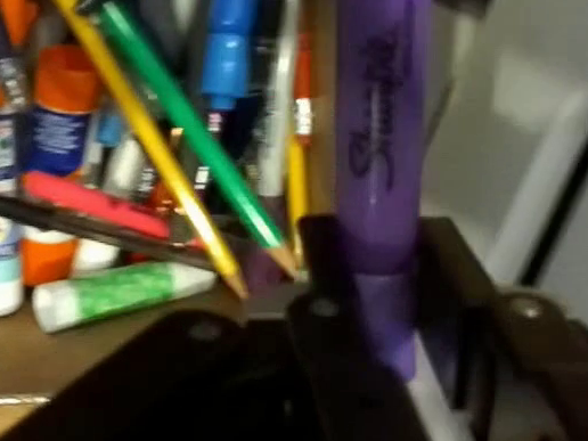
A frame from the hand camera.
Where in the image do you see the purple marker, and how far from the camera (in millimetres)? (386, 21), 146 mm
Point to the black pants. The camera can't see the black pants from here.
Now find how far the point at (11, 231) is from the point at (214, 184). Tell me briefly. approx 82 mm
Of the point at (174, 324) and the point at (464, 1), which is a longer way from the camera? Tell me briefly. Looks like the point at (464, 1).
